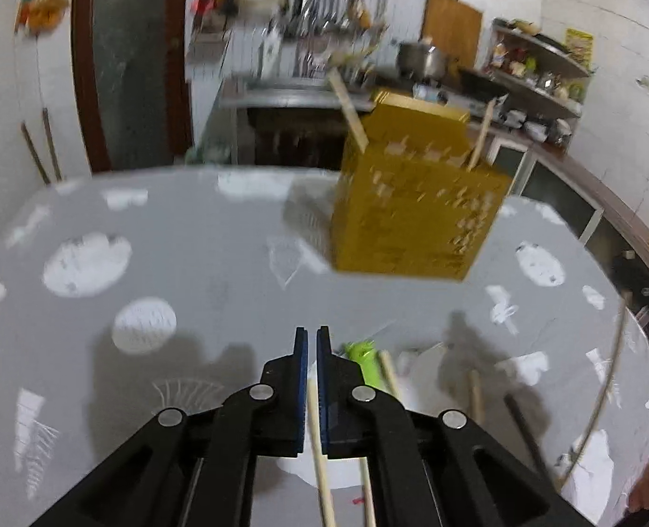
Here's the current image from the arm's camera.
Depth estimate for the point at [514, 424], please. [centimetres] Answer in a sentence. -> The camera sees the point at [514, 424] at a depth of 18.4 centimeters.
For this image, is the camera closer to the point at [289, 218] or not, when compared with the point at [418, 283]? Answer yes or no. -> No
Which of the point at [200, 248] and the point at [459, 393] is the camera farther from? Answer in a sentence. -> Of the two, the point at [200, 248] and the point at [459, 393], the farther is the point at [200, 248].
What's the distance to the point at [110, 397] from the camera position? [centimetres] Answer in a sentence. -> The point at [110, 397] sits 15.8 centimeters from the camera.
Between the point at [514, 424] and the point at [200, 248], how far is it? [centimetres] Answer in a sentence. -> Between the point at [200, 248] and the point at [514, 424], the distance is 34.7 centimeters.
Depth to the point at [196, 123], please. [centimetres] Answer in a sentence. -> The point at [196, 123] has a depth from the camera of 126.9 centimeters.
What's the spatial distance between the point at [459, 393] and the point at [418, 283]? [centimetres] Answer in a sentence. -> The 3D distance between the point at [459, 393] and the point at [418, 283] comes to 12.3 centimeters.
